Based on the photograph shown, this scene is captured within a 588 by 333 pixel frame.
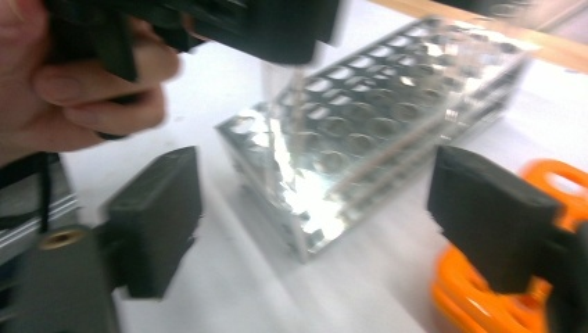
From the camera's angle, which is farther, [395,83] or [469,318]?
[395,83]

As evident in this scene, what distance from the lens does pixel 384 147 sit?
7.60 inches

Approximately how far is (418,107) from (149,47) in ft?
0.568

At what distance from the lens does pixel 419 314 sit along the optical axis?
0.194 metres

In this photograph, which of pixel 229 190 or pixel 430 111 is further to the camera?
pixel 229 190

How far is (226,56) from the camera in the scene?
0.438 m

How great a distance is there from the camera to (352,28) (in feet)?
1.470

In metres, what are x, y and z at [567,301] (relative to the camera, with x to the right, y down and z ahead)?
(0.055, 0.027, 0.060)

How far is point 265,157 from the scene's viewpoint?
201 mm

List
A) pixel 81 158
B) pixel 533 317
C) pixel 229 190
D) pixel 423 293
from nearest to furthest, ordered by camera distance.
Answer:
1. pixel 533 317
2. pixel 423 293
3. pixel 229 190
4. pixel 81 158

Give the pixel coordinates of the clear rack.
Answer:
(368, 139)

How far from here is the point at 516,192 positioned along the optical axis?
0.226ft

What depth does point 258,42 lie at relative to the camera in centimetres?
8.3

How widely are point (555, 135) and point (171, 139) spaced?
14.95 inches

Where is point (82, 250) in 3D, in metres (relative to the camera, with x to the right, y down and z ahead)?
(-0.044, 0.018, 0.062)

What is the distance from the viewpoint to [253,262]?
9.11 inches

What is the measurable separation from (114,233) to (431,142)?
22.4 centimetres

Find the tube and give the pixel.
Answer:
(294, 89)
